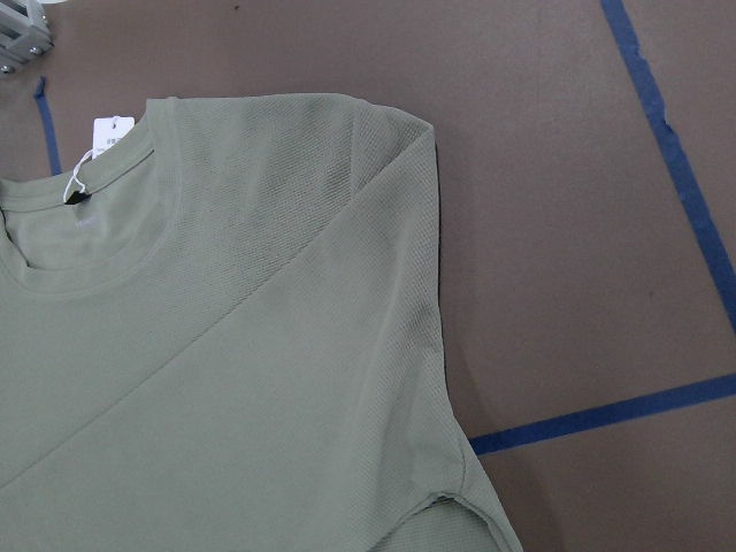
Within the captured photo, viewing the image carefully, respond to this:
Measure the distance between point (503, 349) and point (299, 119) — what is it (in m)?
0.193

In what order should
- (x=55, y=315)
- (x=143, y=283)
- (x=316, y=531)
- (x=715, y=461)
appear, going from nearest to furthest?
(x=715, y=461)
(x=316, y=531)
(x=143, y=283)
(x=55, y=315)

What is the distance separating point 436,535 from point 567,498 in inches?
2.88

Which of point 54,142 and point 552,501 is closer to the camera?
point 552,501

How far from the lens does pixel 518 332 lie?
11.49 inches

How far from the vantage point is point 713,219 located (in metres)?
0.265

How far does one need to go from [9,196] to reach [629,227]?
1.494ft

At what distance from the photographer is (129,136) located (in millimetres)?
390

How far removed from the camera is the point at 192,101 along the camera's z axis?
376 mm

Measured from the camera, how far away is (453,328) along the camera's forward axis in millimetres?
304

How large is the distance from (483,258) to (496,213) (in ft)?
0.087

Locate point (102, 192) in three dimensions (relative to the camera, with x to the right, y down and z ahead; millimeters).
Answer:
(-199, -61, 397)

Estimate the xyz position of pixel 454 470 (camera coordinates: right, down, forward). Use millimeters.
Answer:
(45, 103, 278)

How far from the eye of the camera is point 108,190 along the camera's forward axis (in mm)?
395

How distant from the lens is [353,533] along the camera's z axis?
306 mm

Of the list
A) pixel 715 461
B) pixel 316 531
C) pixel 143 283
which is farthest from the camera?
pixel 143 283

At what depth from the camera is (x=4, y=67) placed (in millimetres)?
424

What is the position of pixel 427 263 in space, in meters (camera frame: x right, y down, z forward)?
(0.032, -0.006, 0.298)

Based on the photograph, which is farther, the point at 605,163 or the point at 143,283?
the point at 143,283

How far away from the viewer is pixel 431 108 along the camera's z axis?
31.9 centimetres

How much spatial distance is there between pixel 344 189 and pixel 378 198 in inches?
1.16

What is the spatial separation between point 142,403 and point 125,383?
2.1 cm
